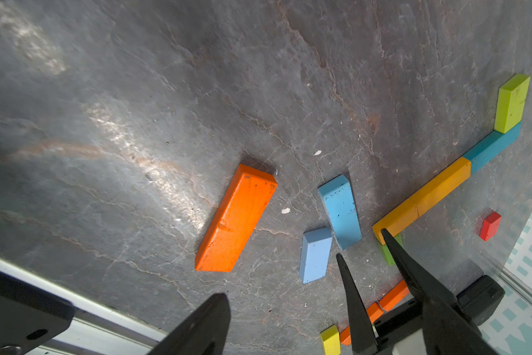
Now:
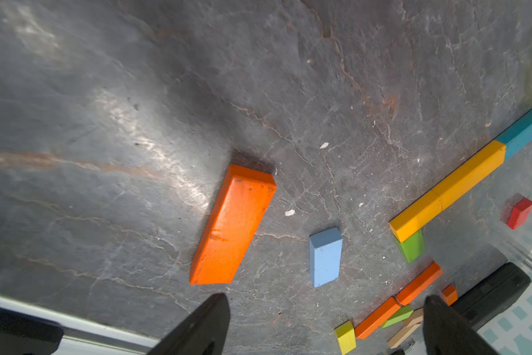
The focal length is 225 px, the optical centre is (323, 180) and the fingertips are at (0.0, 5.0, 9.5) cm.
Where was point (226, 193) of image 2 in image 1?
[235, 188]
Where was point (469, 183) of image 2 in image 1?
[441, 193]
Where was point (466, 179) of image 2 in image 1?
[439, 190]
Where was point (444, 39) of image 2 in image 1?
[415, 73]
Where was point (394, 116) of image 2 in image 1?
[376, 132]
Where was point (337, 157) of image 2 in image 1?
[328, 164]
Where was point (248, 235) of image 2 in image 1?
[250, 227]
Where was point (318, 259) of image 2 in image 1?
[309, 254]
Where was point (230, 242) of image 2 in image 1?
[234, 232]
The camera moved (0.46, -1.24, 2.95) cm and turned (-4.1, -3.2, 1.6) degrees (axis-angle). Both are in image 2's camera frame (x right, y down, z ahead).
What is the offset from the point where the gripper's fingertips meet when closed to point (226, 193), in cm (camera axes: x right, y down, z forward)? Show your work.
Match in image 1: (235, 188)
Lens distortion: small
With the camera's turn undone = (235, 188) rotated by (4.1, 3.2, -1.6) degrees = (249, 174)
Shift in x = 249 - 226 = 23 px
Pixels from centre = 249 - 323 = -74 px
Depth = (focal length * move right - pixels from centre * move ahead) / shift = (225 * 0.46 - (-74) * 2.95) / 23 = (103.5 - (-218.3)) / 23 = 321.8 / 23 = 14.0 cm
Right of the camera = (x - centre x) * depth / focal length = (226 - 323) * 14.0 / 225 = -6.0 cm
Down from the camera = (y - centre y) * depth / focal length = (193 - 180) * 14.0 / 225 = 0.8 cm
From the fingertips = (right, down, depth) - fingertips = (-6.0, 0.8, 14.0) - (0.0, 5.0, 9.5) = (-6.0, -4.2, 4.5) cm
Between the fingers? no
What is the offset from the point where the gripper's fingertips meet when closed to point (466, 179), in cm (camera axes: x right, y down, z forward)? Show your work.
Match in image 1: (439, 190)
Lens distortion: small
With the camera's turn undone = (439, 190) rotated by (4.1, 3.2, -1.6) degrees = (455, 170)
Shift in x = 455 - 466 = -11 px
Pixels from centre = 455 - 323 = 132 px
Depth = (focal length * move right - pixels from centre * move ahead) / shift = (225 * 0.46 - 132 * 2.95) / (-11) = (103.5 - 389.4) / (-11) = -285.9 / (-11) = 26.0 cm
Right of the camera = (x - centre x) * depth / focal length = (466 - 323) * 26.0 / 225 = 16.5 cm
Down from the camera = (y - centre y) * depth / focal length = (179 - 180) * 26.0 / 225 = -0.1 cm
From the fingertips = (right, down, depth) - fingertips = (16.5, -0.1, 26.0) - (0.0, 5.0, 9.5) = (16.5, -5.1, 16.5) cm
Between the fingers? no
